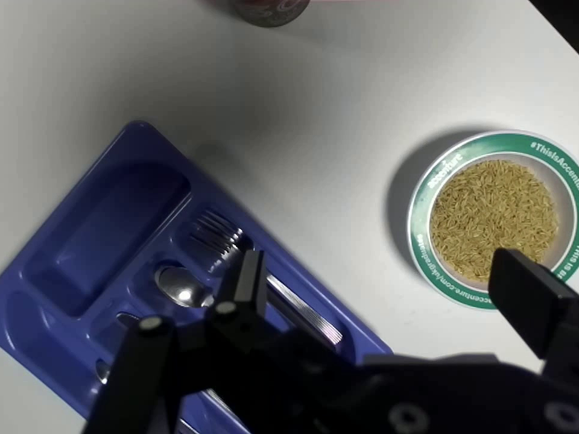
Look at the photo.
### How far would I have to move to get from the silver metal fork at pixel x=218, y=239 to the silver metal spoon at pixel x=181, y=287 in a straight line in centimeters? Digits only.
6.4

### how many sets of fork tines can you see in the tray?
just one

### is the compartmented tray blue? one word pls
Yes

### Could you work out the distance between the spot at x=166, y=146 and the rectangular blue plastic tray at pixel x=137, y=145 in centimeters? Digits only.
3.1

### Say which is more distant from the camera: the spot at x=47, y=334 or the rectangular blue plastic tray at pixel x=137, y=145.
spot at x=47, y=334

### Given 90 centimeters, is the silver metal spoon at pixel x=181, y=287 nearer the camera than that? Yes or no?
yes

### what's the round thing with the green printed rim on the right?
It's a bowl holding small brown grains.

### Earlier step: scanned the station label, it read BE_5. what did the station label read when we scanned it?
It read BE_5

